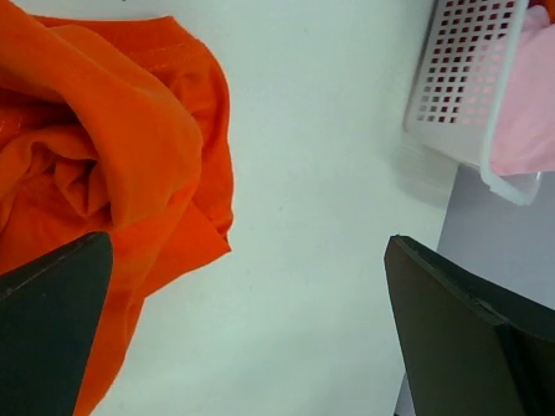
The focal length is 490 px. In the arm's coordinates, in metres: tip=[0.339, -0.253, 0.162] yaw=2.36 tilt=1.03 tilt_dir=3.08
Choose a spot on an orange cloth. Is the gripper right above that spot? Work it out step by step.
Orange cloth: at (27, 132)
Spot straight below the gripper: (102, 197)
Gap right in the picture ≈ -0.021 m
Gap up in the picture ≈ 0.028 m
Picture right, in the arm's axes = (cos(yaw), sin(yaw)) = (cos(2.36), sin(2.36)) = (-0.710, 0.704)
Picture up, in the arm's axes = (-sin(yaw), cos(yaw)) = (-0.704, -0.710)
Move = gap right · picture right + gap up · picture up = -0.021 · (-0.710, 0.704) + 0.028 · (-0.704, -0.710) = (-0.005, -0.035) m
Goal = tip + move = (0.339, -0.253) + (-0.005, -0.035) = (0.334, -0.288) m
Length of the move = √((-0.005)² + (-0.035)²) = 0.035 m
Lined up (within 0.02 m)? 0.035 ≥ 0.02, so no
